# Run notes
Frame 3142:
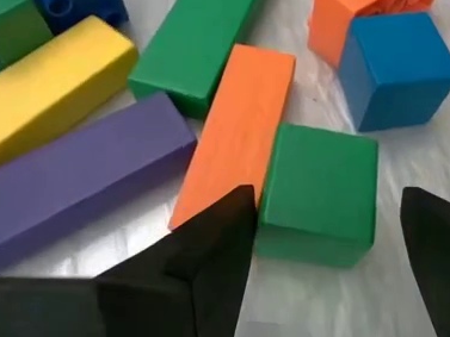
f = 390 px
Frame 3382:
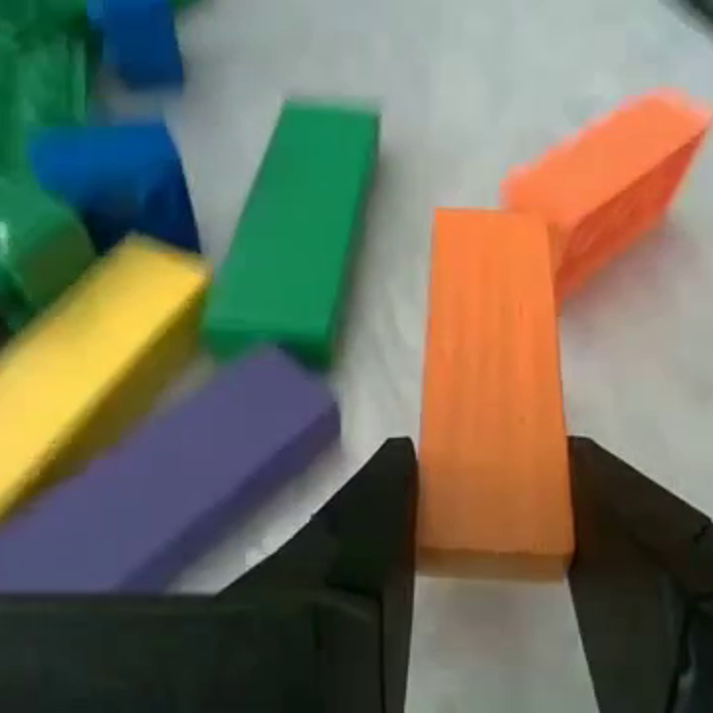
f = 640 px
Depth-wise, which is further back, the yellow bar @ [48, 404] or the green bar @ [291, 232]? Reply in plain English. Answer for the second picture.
The green bar is the farther one.
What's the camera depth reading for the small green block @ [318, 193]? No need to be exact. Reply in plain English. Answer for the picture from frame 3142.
Approximately 10 centimetres.
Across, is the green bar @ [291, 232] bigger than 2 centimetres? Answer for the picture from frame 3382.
Yes.
